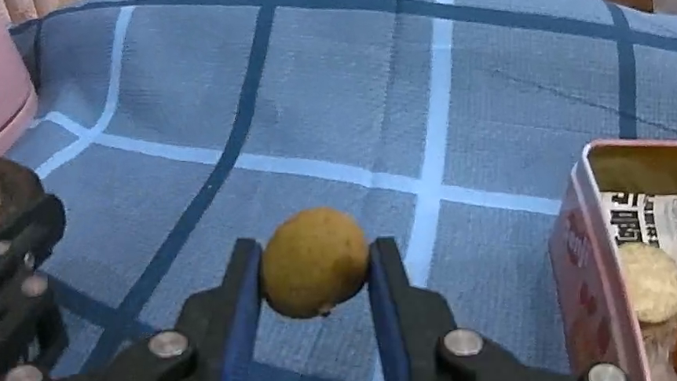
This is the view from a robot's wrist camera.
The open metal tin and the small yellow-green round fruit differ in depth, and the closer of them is the small yellow-green round fruit.
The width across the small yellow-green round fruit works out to 1.0 in.
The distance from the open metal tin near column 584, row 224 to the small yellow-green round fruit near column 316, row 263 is 3.9 in.
